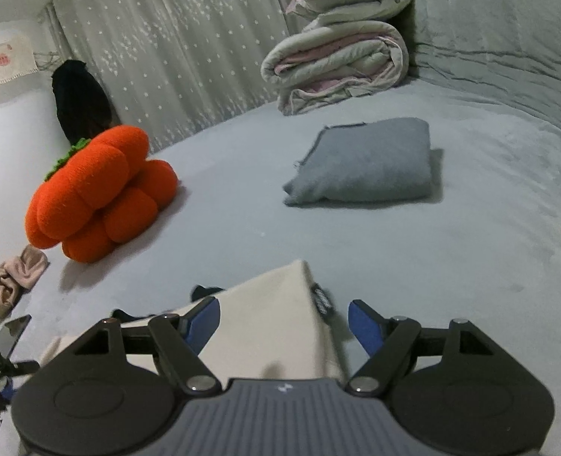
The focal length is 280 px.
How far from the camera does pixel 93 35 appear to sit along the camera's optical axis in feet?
5.55

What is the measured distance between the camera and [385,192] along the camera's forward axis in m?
0.31

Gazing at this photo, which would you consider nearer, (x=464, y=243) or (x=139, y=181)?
(x=464, y=243)

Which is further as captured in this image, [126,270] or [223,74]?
[223,74]

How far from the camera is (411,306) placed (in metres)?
0.20

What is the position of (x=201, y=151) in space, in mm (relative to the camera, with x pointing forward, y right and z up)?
(973, -292, 285)

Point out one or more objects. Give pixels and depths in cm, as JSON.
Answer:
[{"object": "bed", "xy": [356, 234], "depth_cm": 29.9}, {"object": "curtain", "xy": [168, 62], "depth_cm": 196.2}]

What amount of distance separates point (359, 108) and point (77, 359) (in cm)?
78.6

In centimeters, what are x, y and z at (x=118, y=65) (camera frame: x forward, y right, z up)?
(191.0, -148.8, 149.8)

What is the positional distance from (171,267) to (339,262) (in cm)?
24.9

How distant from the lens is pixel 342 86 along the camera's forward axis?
822 mm

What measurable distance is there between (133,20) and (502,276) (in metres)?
2.85

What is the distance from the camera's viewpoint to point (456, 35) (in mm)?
509

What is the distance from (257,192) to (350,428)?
45.1 cm

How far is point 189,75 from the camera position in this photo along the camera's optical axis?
203.0cm

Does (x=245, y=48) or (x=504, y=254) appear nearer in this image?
(x=504, y=254)

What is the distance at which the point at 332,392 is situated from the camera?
0.05 metres

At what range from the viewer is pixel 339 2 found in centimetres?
67.6
